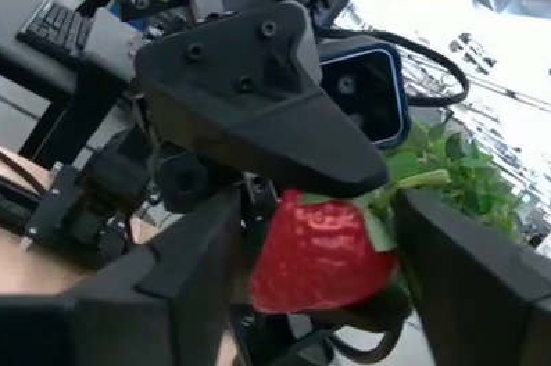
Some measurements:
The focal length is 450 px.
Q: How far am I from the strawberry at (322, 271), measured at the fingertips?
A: 1.6 cm, roughly.
